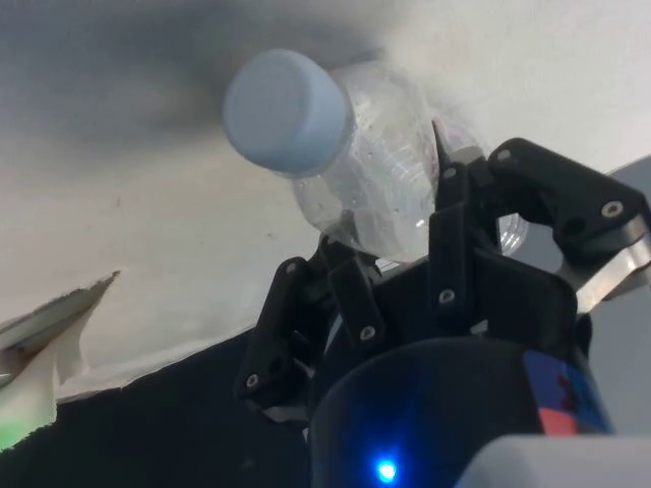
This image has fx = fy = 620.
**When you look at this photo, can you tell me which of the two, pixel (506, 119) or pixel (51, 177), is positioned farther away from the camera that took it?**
pixel (506, 119)

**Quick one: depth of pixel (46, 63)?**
17.1 cm

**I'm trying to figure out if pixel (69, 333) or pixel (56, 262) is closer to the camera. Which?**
pixel (56, 262)

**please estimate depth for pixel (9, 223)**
26.1 cm

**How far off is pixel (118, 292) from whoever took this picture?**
42.2 cm

